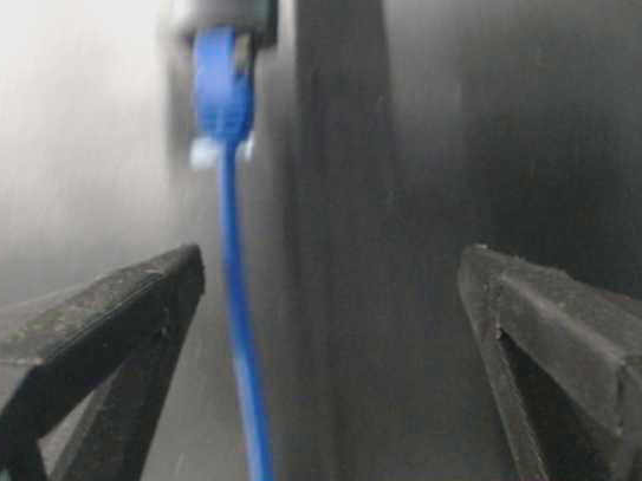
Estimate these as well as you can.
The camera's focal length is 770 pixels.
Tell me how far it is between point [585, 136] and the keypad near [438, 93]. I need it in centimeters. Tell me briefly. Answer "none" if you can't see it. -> none
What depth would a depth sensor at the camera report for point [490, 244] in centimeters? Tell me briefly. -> Around 22.6 cm.
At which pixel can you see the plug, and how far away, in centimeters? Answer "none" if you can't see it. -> [225, 89], 20.1 cm
